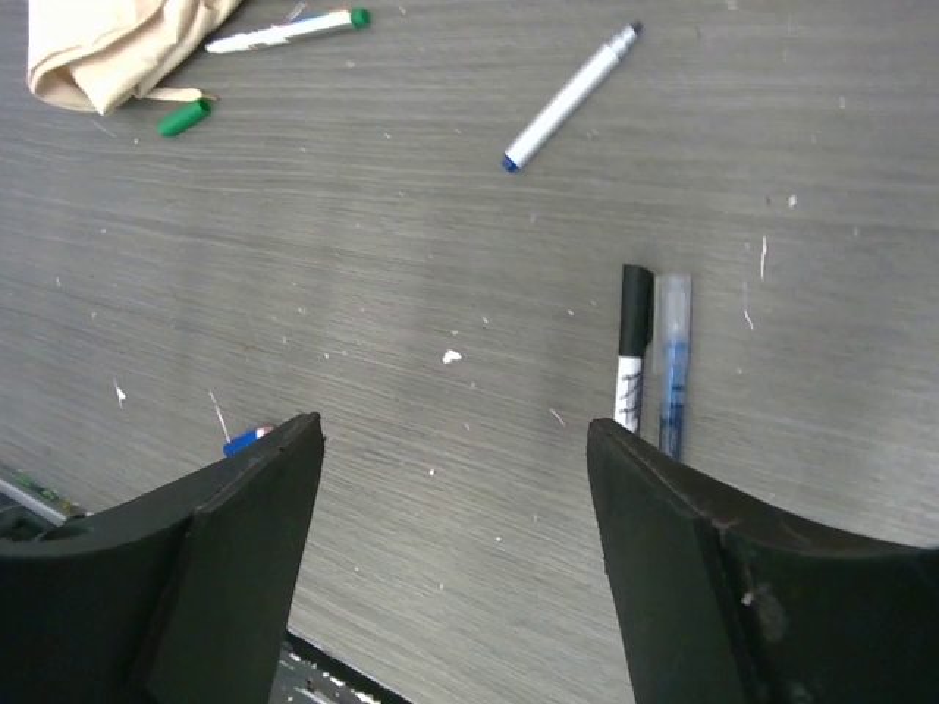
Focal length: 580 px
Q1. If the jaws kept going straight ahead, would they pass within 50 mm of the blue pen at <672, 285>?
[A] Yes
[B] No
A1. [B] No

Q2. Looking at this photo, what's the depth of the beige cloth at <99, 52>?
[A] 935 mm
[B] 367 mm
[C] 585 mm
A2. [B] 367 mm

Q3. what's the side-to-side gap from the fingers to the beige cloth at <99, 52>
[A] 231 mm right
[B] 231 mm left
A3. [B] 231 mm left

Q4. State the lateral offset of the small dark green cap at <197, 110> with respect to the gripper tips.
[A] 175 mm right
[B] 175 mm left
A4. [B] 175 mm left

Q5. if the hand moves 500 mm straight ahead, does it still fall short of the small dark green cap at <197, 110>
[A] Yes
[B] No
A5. [B] No

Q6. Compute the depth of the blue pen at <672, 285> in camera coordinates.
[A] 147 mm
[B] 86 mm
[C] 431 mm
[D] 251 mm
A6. [D] 251 mm

